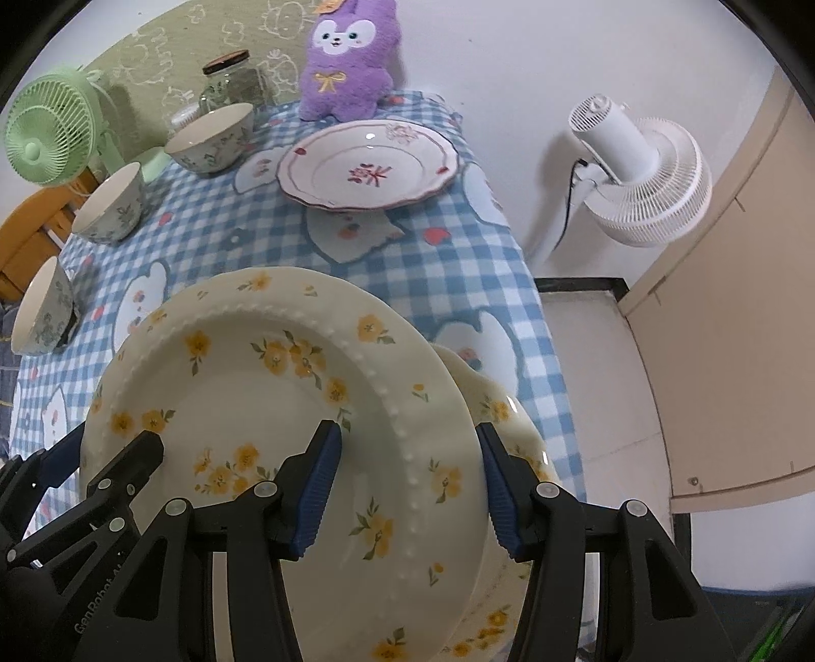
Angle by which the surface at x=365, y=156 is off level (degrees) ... 5
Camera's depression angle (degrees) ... 63
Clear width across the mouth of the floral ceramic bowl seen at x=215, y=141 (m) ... 0.113
